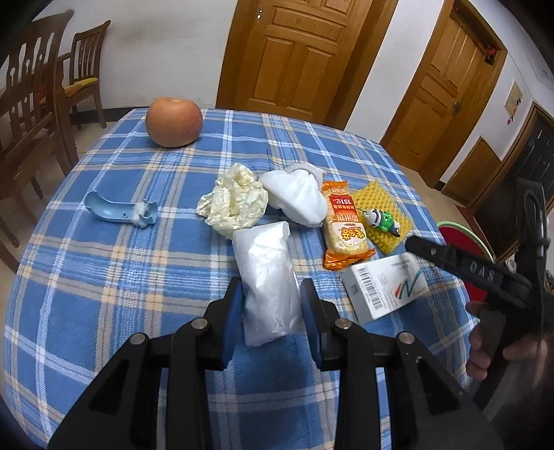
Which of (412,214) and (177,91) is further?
(177,91)

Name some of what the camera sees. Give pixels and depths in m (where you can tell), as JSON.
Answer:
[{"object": "crumpled cream wrapper", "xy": [234, 203], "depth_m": 0.148}, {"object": "clear plastic bag", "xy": [267, 273]}, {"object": "white medicine box", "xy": [384, 287], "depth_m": 0.156}, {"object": "white wad", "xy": [294, 197], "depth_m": 0.172}, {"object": "apple", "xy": [174, 121], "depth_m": 0.203}, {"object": "blue plaid tablecloth", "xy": [104, 277], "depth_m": 0.121}]

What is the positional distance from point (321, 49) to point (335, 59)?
0.14m

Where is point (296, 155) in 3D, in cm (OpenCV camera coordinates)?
(3.0, -10.2, 28.3)

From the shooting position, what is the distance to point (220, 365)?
64 millimetres

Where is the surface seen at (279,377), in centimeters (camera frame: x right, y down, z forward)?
(0.3, 9.5, 11.3)

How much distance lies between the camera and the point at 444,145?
1593mm

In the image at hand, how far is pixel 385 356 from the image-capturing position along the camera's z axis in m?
0.06

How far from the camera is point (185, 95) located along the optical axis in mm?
1198

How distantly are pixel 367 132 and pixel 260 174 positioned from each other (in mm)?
1620

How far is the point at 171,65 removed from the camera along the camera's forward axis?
995 millimetres

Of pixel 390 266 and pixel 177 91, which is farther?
pixel 177 91

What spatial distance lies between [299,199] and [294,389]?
14.4cm

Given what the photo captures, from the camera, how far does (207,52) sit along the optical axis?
96.9cm

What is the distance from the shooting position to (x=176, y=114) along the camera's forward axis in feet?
0.66

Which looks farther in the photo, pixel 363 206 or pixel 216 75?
pixel 216 75

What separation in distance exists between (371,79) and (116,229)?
1.65 metres

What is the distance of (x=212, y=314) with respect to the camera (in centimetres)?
8.4
